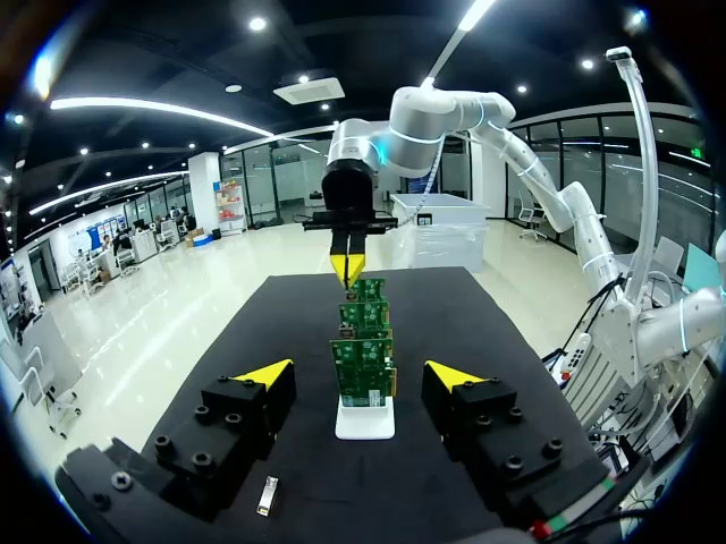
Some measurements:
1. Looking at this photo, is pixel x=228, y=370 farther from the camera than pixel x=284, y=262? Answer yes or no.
No
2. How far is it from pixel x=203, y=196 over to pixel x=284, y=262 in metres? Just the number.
3.90
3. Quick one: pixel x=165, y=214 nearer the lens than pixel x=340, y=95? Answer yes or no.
No
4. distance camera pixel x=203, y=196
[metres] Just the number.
4.88
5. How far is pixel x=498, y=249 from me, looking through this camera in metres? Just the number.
3.34
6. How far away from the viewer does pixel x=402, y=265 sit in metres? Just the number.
2.77
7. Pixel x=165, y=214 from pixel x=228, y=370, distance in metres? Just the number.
7.34
